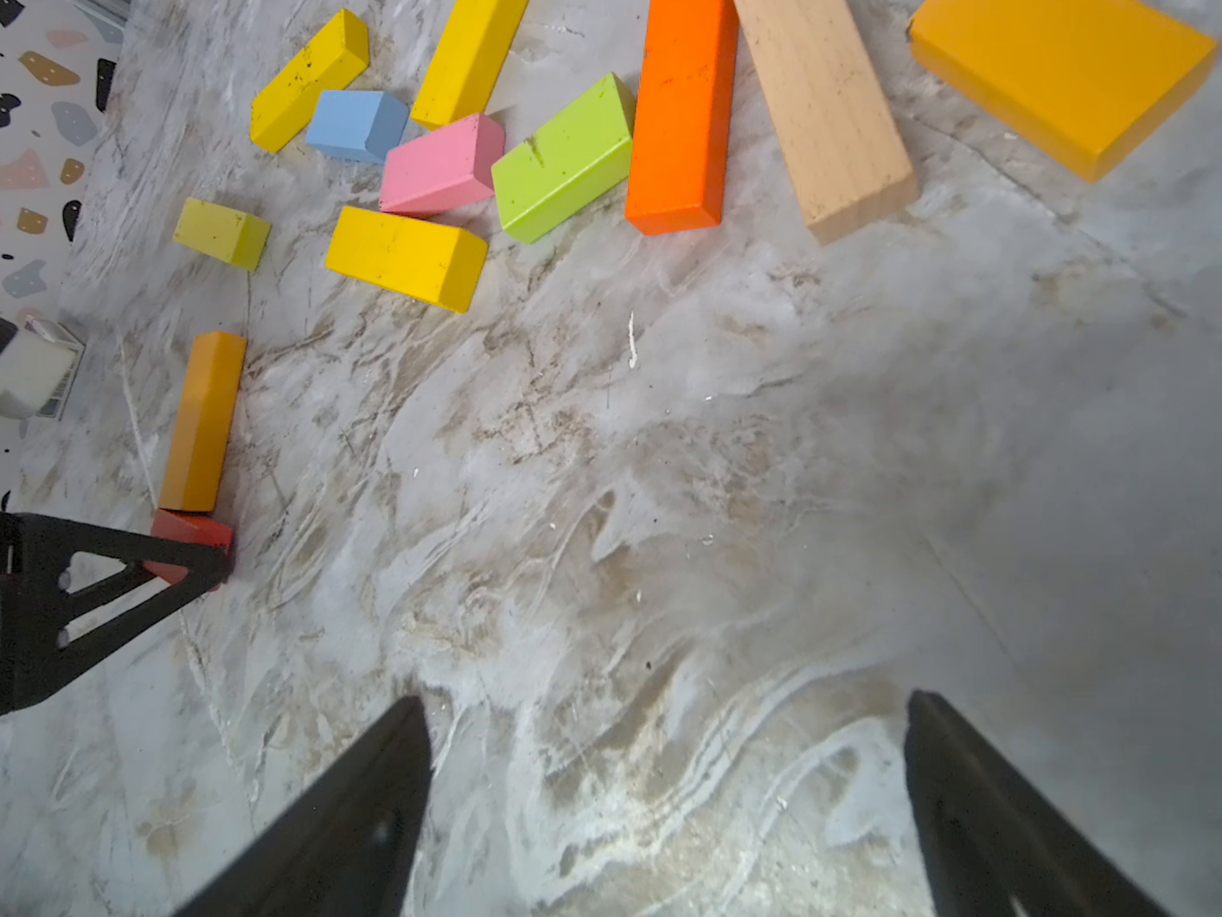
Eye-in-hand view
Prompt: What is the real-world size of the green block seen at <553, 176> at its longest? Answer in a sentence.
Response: The real-world length of the green block seen at <553, 176> comes to approximately 61 mm.

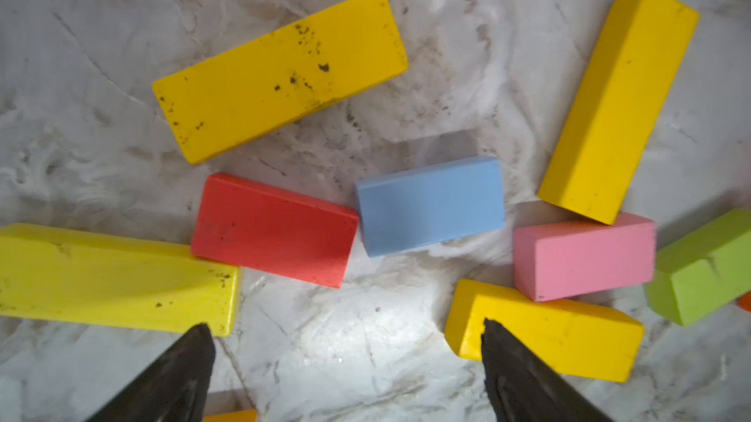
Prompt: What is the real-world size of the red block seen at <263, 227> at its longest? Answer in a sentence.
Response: The real-world length of the red block seen at <263, 227> comes to approximately 60 mm.

